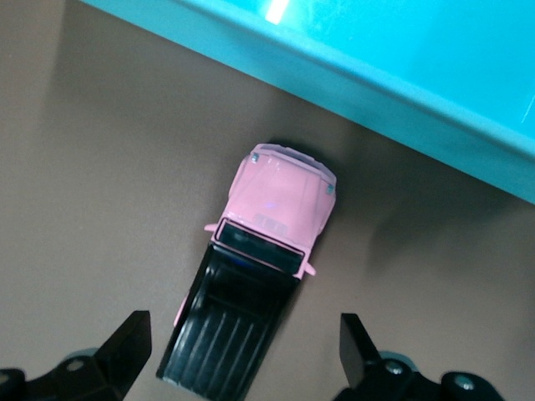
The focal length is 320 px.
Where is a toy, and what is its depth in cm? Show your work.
Location: (255, 263)
Edges: (203, 258), (295, 288)
Size in the image = √((295 − 203)² + (288 − 258)²) = 97 px
Physical size ≈ 4.4 cm
Distance from the camera = focal length × physical size ÷ size in the image = 320 × 4.4 ÷ 97 = 14.5 cm
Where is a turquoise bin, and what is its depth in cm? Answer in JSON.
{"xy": [435, 74], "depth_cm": 15.9}
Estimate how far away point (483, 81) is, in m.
0.16
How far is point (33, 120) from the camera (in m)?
0.17
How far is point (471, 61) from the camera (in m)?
0.16
